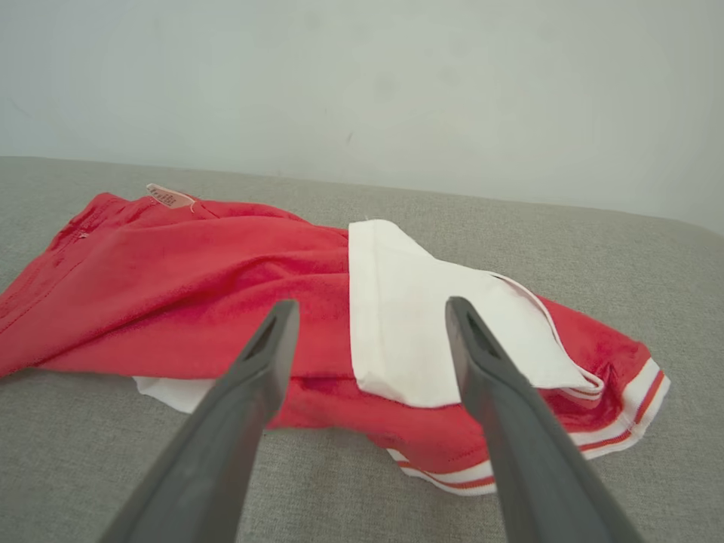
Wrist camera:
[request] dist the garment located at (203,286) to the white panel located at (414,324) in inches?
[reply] 4.6
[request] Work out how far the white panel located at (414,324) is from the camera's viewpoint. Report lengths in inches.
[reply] 7.4
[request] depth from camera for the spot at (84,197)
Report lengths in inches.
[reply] 15.2
